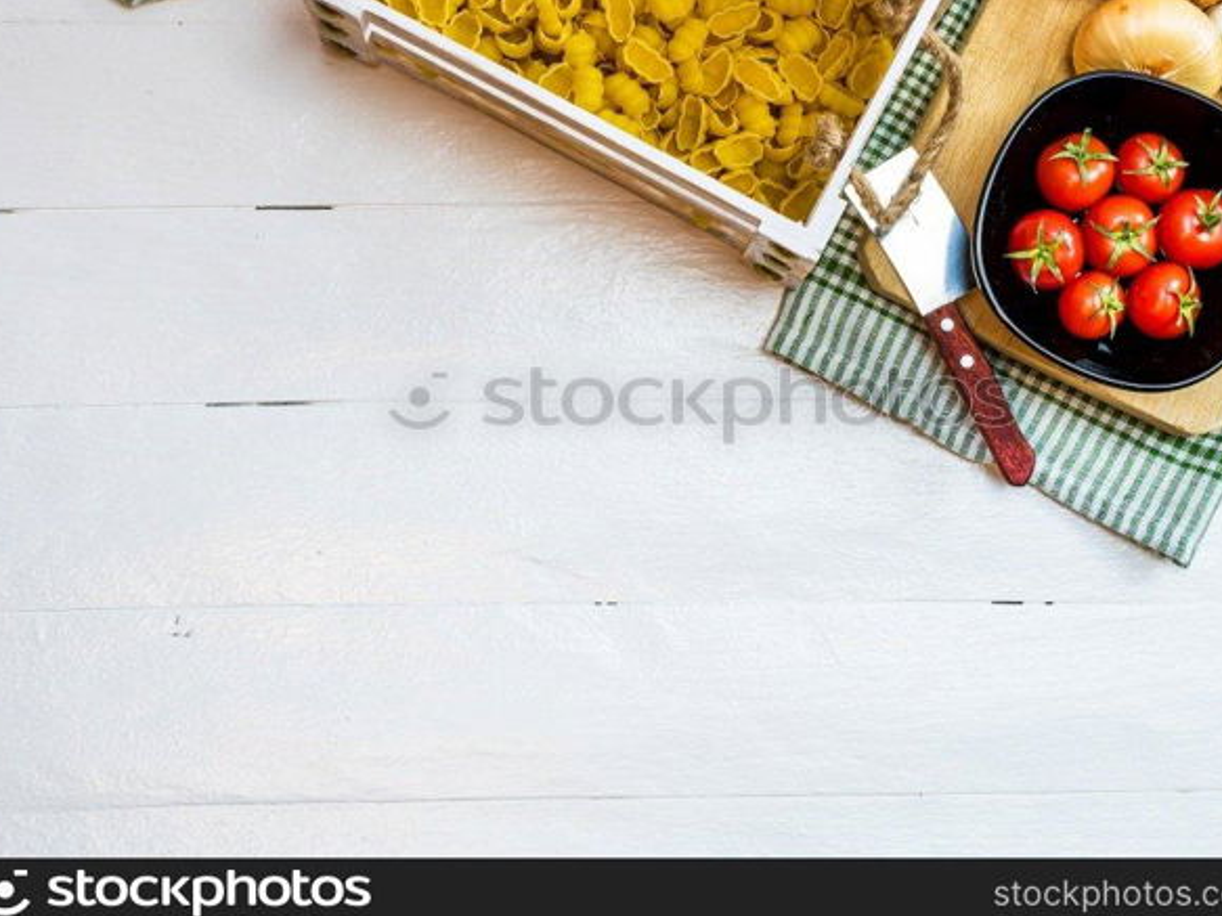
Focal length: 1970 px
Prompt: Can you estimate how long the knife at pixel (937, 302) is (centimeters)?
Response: 18.5 cm

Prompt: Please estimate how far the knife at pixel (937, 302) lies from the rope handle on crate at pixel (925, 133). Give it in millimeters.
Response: 94 mm

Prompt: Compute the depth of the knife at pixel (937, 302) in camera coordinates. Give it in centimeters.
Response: 105.2 cm

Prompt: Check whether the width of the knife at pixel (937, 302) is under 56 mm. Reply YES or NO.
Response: YES

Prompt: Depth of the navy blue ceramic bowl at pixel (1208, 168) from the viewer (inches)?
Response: 41.2 in

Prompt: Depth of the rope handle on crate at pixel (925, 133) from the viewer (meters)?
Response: 1.068 m

